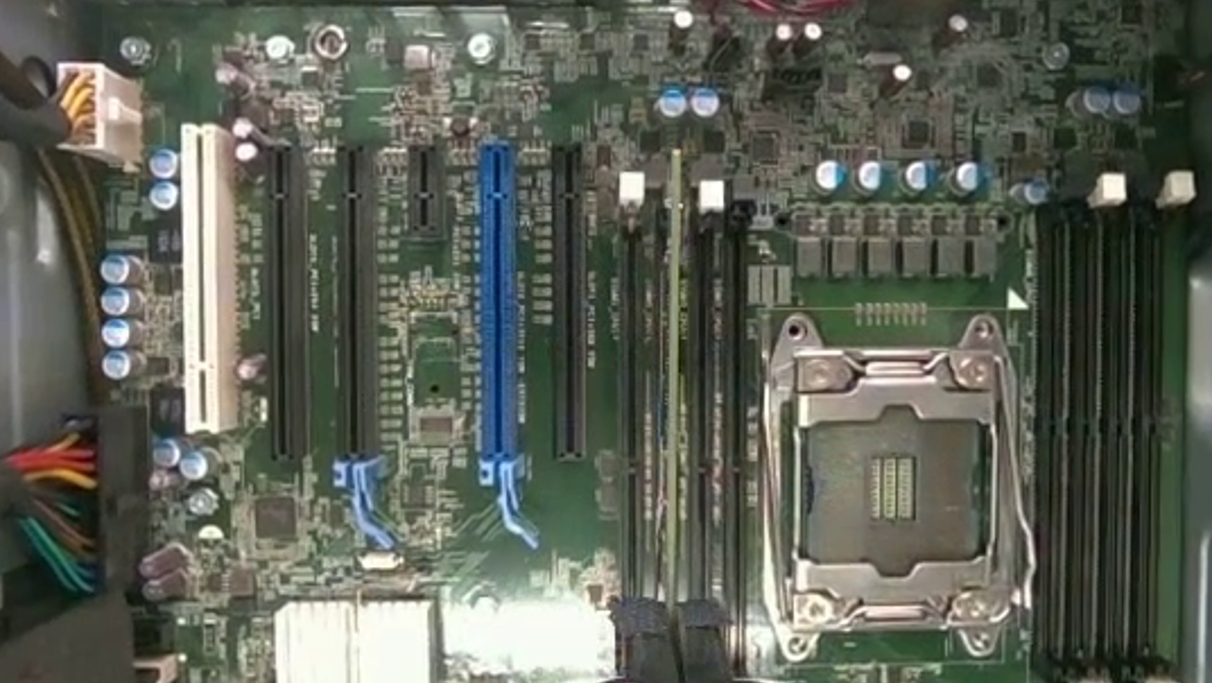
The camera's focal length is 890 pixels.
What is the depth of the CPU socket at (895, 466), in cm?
26.6
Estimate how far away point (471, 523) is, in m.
0.27
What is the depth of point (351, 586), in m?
0.27
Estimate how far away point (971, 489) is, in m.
0.27
